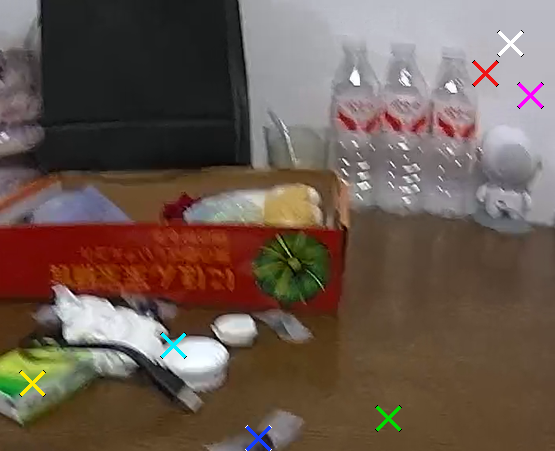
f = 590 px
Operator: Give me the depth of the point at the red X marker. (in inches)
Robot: Around 29.5 inches.
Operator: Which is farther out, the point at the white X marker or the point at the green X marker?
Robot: The point at the white X marker.
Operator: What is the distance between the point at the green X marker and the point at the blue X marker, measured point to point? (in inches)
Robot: Around 3.2 inches.
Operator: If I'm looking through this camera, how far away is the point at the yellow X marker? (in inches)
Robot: Around 12.2 inches.
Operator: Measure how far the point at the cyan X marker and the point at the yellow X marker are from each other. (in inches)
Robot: Around 3.7 inches.
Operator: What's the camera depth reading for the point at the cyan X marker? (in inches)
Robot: Around 14.3 inches.
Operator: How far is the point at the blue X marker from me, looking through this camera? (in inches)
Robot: Around 11.3 inches.
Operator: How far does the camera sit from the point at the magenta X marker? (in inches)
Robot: Around 29.5 inches.
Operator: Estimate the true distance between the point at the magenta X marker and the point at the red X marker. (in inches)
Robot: Around 2.7 inches.
